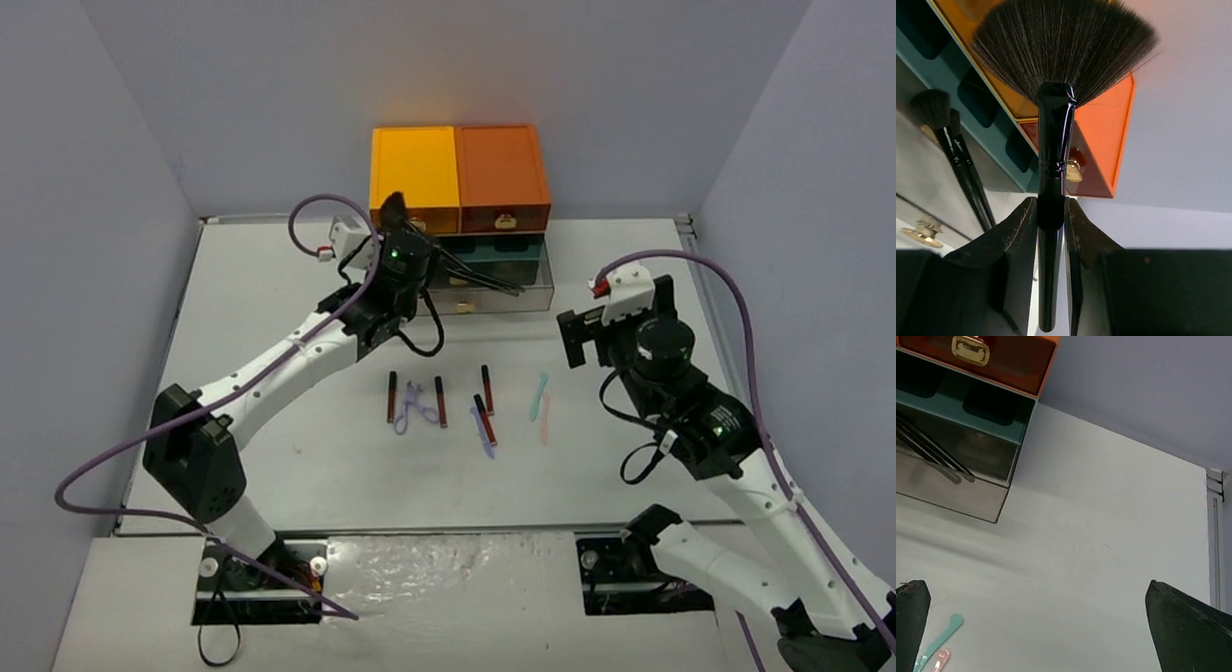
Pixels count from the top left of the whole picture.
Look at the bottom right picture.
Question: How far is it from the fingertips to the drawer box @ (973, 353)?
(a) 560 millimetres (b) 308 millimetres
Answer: b

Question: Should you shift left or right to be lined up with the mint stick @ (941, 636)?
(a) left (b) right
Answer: a

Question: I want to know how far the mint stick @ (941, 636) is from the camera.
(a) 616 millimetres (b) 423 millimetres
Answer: b

